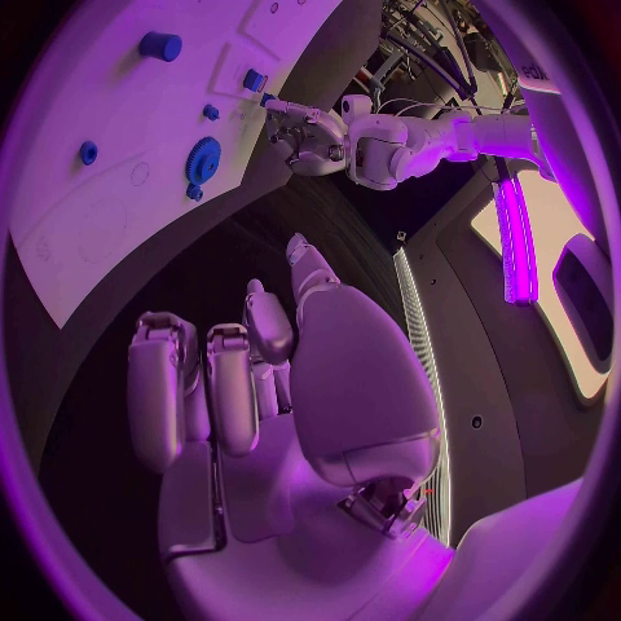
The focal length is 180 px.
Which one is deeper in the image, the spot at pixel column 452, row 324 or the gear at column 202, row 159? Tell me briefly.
The spot at pixel column 452, row 324.
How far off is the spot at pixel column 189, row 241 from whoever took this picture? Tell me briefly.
Somewhere near 1.0 feet.
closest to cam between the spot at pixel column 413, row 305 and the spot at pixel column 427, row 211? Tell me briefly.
Closer: the spot at pixel column 413, row 305
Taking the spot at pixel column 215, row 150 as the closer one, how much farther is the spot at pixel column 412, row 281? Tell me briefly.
Something like 6.2 feet.
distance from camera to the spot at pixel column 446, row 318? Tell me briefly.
It's roughly 4.4 feet from the lens.
